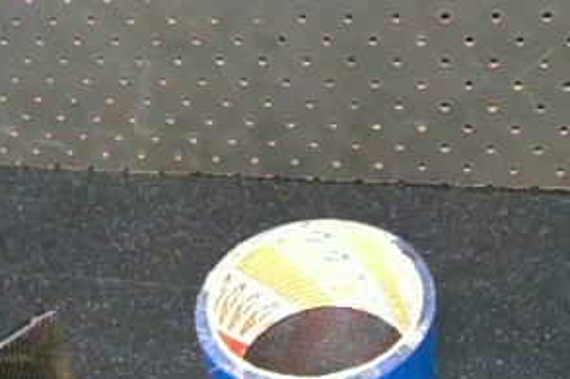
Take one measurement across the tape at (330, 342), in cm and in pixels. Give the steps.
Physical size ≈ 8.5 cm
Endpoints: (199, 342), (436, 342)
Size in pixels = 436 − 199 = 237 px
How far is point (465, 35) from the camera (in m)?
0.334
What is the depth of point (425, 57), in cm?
34.4
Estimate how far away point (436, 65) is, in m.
0.344
